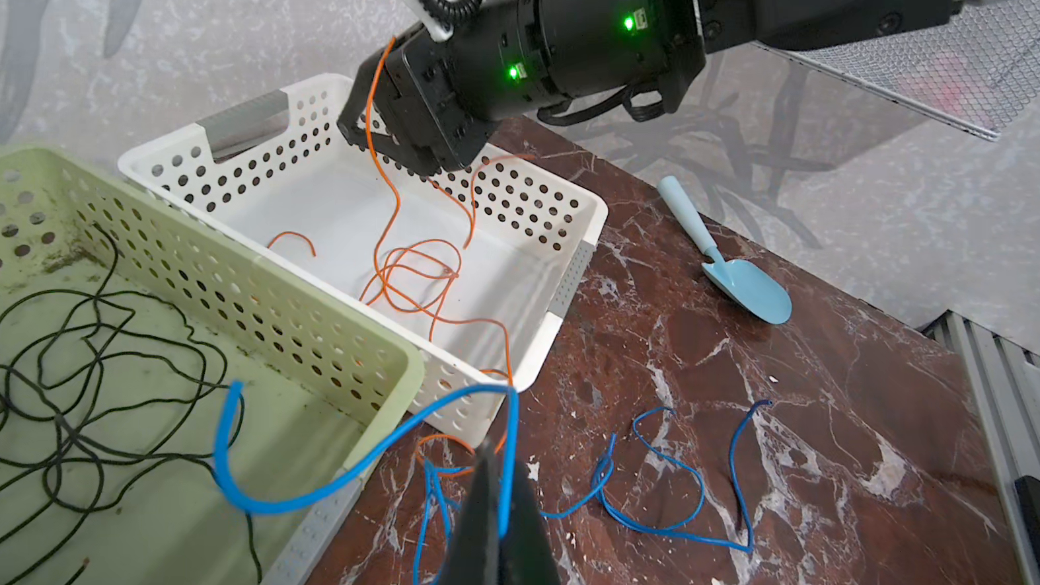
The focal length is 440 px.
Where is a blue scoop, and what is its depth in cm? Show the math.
Position in the image: (747, 285)
Endpoints: (663, 199), (784, 322)
Size in pixels = √((784 − 663)² + (322 − 199)²) = 173 px
Real size ≈ 18.0 cm
Distance from the camera = focal length × real size ÷ size in pixels = 440 × 18.0 ÷ 173 = 45.8 cm
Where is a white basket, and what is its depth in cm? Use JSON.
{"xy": [302, 182], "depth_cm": 42.7}
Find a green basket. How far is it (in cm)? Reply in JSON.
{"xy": [11, 207], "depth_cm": 27.7}
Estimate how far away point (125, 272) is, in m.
0.31
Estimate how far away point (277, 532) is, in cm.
23.2
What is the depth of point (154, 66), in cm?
39.4
